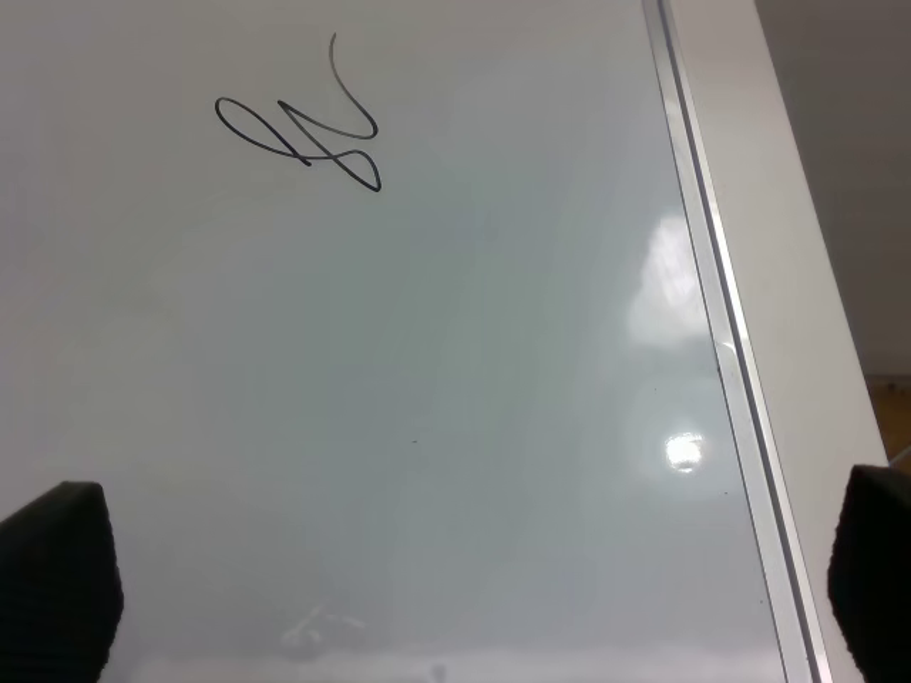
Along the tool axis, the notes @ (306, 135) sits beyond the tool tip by 40.1 centimeters.
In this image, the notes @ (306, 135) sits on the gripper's left.
